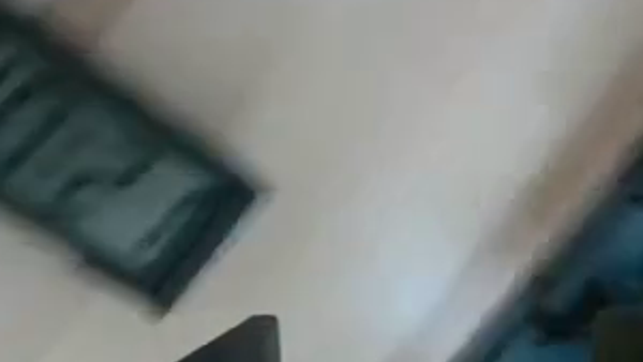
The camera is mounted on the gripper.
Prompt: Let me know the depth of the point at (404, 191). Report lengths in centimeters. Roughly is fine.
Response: 18 centimeters

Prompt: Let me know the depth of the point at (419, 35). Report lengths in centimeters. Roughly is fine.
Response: 16 centimeters

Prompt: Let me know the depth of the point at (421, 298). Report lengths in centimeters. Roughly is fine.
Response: 19 centimeters

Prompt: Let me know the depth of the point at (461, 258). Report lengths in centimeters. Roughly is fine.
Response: 19 centimeters

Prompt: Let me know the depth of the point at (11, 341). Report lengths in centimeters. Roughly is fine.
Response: 15 centimeters

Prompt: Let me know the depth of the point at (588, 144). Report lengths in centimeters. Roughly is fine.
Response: 20 centimeters

